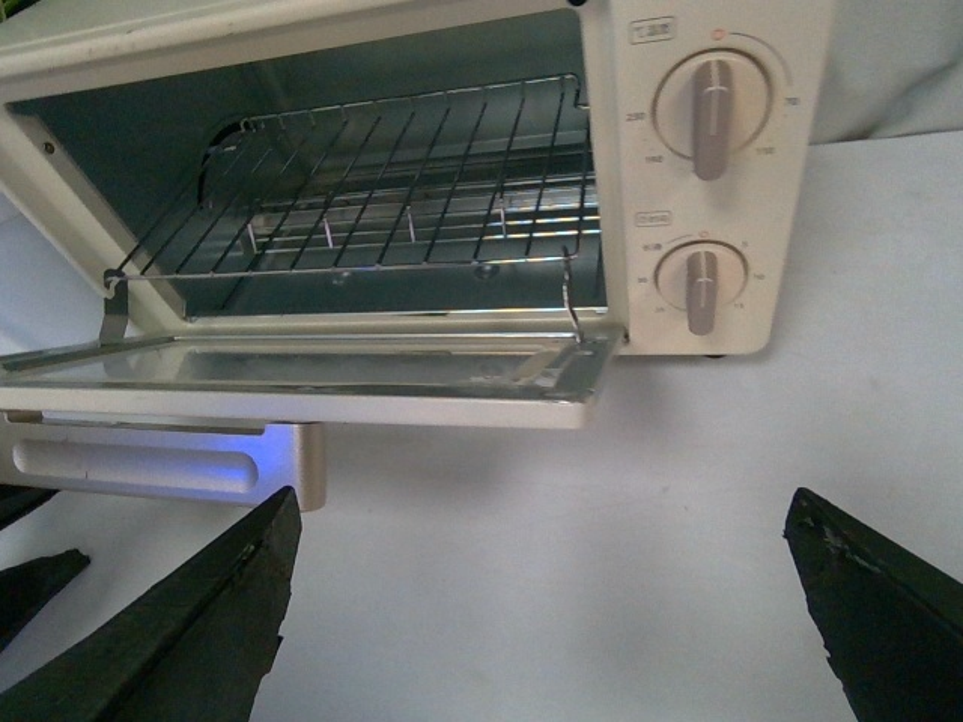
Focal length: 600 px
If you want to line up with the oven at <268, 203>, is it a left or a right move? left
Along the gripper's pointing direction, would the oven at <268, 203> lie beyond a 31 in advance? no
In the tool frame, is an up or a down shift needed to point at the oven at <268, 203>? down
